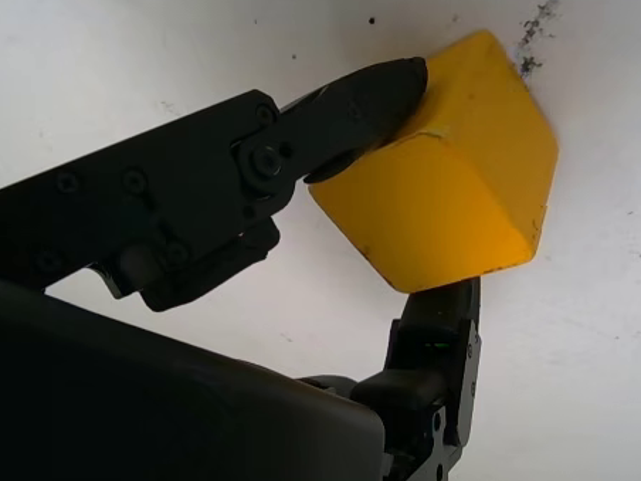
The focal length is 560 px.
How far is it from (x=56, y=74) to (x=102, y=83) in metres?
0.03

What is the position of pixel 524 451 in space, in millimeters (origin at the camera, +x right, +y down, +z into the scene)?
(156, 162, 412)

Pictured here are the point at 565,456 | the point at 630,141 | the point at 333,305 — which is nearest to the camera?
the point at 630,141

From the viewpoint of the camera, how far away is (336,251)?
0.27 meters

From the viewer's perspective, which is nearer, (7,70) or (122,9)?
(122,9)

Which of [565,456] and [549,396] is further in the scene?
[565,456]

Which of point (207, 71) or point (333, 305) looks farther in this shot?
point (333, 305)

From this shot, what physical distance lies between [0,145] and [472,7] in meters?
0.27

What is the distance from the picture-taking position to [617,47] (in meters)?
0.15

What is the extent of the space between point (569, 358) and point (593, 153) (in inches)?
5.53

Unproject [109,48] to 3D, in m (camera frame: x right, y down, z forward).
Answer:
(-0.083, -0.075, 0.226)

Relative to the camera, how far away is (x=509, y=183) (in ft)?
0.44

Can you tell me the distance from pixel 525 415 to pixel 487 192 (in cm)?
28.3

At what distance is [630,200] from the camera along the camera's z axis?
18.7 centimetres

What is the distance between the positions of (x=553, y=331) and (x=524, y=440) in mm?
166

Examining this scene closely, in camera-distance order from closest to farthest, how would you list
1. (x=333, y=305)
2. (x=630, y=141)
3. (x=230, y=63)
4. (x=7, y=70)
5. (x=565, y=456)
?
(x=630, y=141)
(x=230, y=63)
(x=7, y=70)
(x=333, y=305)
(x=565, y=456)

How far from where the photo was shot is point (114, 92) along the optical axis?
0.803 feet

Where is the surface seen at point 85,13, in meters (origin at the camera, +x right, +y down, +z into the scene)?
(-0.088, -0.085, 0.216)

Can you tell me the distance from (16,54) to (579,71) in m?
0.23

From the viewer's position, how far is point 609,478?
15.61 inches

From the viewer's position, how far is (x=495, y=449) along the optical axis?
42.9cm

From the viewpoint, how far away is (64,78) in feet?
0.82

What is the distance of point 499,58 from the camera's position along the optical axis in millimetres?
159
